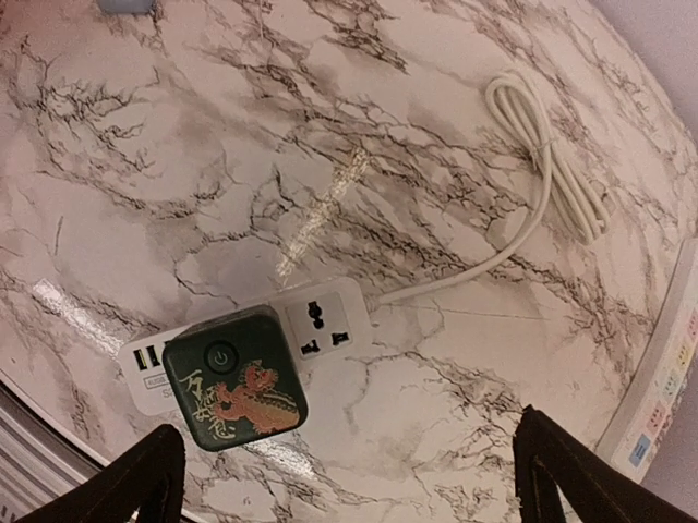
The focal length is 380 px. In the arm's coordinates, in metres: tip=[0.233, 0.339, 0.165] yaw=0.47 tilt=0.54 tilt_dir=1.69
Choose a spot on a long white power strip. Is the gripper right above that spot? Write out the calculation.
Long white power strip: at (628, 446)
Spot straight below the gripper: (298, 357)
Gap right in the picture: about 0.339 m
Gap up in the picture: about -0.141 m
Picture right, in the arm's axes = (cos(yaw), sin(yaw)) = (cos(0.47), sin(0.47)) = (0.892, 0.453)
Picture up, in the arm's axes = (-sin(yaw), cos(yaw)) = (-0.453, 0.892)
Move = gap right * picture right + gap up * picture up = 0.339 * (0.892, 0.453) + (-0.141) * (-0.453, 0.892) = (0.366, 0.028) m
Goal = tip + move = (0.233, 0.339) + (0.366, 0.028) = (0.599, 0.367) m
Distance to move = sqrt(0.366^2 + 0.028^2) = 0.367 m
Lined up (within 0.02 m)? 0.367 >= 0.02, so no
